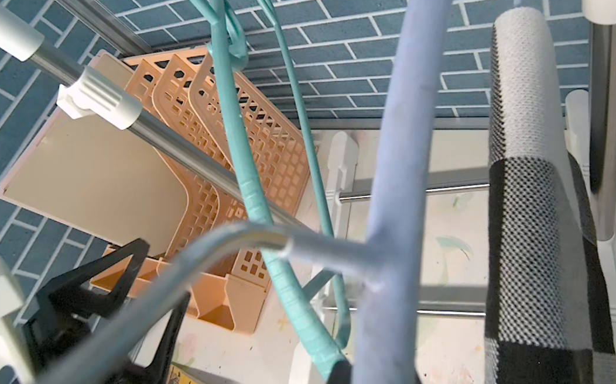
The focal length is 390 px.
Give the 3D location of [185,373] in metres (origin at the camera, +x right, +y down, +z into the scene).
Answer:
(-0.185, 0.263, 0.691)

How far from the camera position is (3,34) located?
0.288m

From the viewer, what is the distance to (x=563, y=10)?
0.390 m

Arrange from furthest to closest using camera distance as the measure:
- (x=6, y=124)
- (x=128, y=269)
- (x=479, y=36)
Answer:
(x=6, y=124) → (x=479, y=36) → (x=128, y=269)

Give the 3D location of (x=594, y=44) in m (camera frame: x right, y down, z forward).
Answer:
(0.156, -0.074, 0.188)

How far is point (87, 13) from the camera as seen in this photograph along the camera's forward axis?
27.76 inches

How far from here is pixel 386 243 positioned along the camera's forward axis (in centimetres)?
7.2

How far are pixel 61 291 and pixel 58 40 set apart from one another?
0.514 meters

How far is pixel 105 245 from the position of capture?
0.797m

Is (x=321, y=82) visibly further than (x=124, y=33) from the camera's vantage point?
No

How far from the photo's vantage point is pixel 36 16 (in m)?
0.673

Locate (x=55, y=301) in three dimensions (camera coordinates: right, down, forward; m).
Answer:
(-0.191, 0.076, 0.348)

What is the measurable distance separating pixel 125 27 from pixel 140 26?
0.128 feet

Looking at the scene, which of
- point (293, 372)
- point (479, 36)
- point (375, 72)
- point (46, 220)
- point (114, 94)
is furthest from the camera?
point (46, 220)

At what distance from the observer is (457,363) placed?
0.488 m

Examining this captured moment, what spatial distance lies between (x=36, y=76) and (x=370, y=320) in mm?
776

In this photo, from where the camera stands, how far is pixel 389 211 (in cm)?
7.3

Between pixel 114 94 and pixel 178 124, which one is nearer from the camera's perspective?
pixel 114 94

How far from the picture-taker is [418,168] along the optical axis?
0.075m

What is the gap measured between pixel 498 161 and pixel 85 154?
2.068ft

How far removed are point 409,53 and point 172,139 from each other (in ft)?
1.091

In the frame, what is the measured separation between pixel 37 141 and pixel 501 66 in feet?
2.144

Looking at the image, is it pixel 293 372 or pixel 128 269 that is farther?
pixel 293 372
